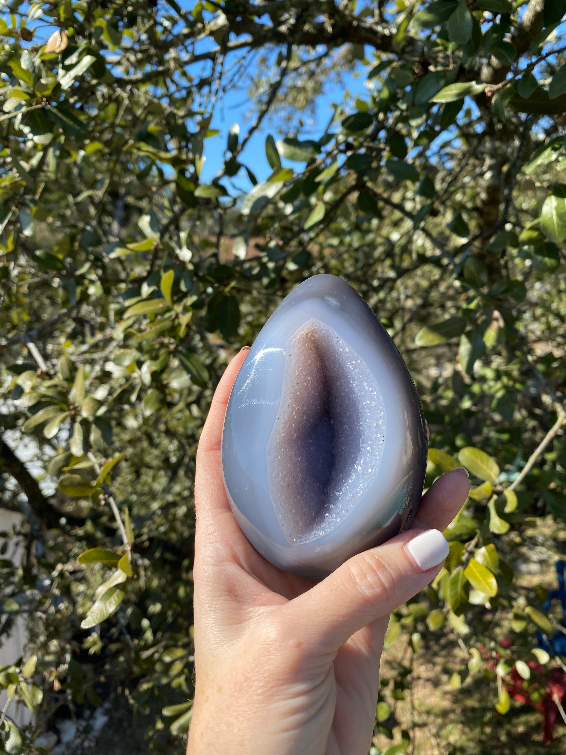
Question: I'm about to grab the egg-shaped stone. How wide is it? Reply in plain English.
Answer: The width across the egg-shaped stone works out to 3 inches.

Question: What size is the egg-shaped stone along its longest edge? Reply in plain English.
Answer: Taking its longest dimension, the egg-shaped stone measures about 4 inches.

